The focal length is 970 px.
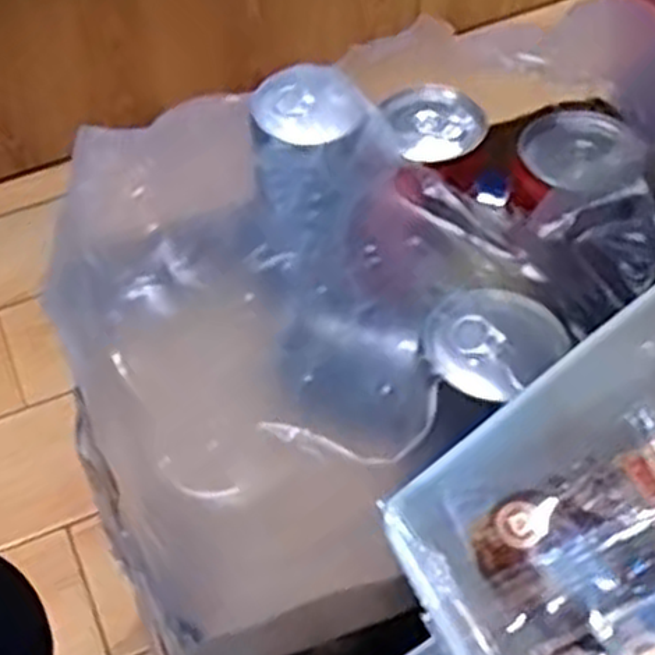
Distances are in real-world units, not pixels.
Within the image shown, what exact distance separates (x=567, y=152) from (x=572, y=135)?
1.3cm

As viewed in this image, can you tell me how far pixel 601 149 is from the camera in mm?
444

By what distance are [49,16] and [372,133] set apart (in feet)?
2.45

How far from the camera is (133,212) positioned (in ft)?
1.39

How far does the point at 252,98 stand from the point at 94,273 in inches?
4.81

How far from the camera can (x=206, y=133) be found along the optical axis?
1.484 ft

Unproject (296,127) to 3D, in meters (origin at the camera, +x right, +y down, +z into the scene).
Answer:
(-0.015, -0.098, 0.473)

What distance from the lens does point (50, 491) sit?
3.263 feet

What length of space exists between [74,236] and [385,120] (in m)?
0.15

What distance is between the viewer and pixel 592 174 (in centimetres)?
43.1

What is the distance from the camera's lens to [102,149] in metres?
0.43

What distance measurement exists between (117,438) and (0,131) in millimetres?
893

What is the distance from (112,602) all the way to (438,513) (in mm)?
738

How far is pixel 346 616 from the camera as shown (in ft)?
1.45

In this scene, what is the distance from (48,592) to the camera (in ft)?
3.02

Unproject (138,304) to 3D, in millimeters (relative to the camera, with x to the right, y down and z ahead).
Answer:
(-77, -9, 390)

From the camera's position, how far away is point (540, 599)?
22.5cm

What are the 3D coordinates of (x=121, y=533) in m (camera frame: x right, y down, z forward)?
(-0.092, 0.092, 0.436)
